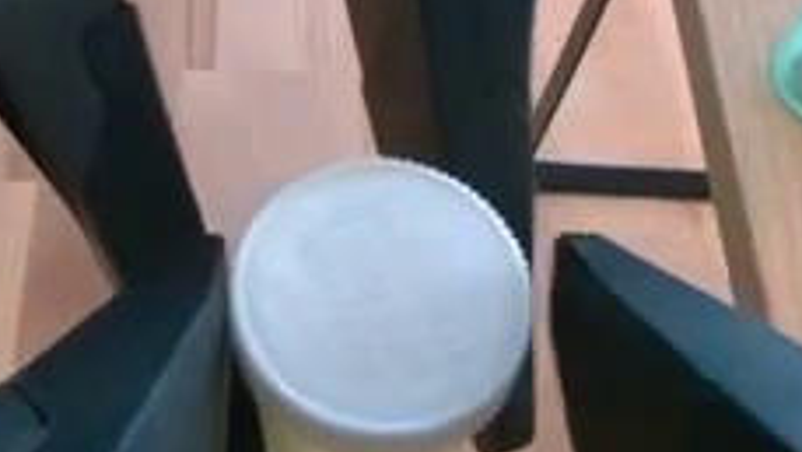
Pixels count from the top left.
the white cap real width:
2.6 cm
